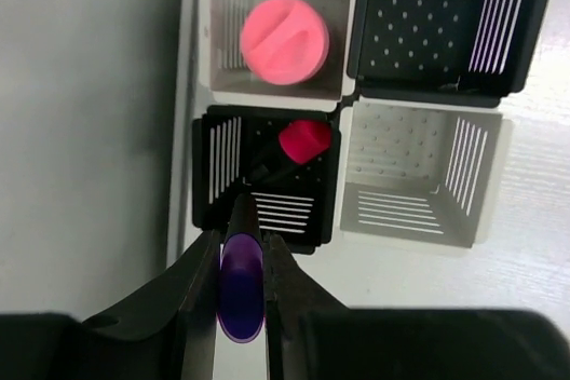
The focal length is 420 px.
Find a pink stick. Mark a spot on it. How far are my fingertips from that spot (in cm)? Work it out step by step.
Where the fingertips would meet: at (239, 242), depth ≈ 14.9 cm
Pink stick: at (284, 41), depth ≈ 19.8 cm
Ahead = object depth − fingertip depth = 19.8 − 14.9 = 4.9 cm
Right of the fingertips ≈ 1.9 cm
Down from the fingertips ≈ -8.8 cm
Distance = √(ahead² + right² + down²) = √(4.9² + 1.9² + (-8.8)²) = 10.2 cm
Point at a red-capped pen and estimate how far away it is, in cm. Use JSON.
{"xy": [306, 140], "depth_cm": 26.5}
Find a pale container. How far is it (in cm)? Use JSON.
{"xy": [234, 17], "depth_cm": 27.0}
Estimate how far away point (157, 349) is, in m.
0.054
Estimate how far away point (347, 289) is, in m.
0.371
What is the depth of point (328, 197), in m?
0.239
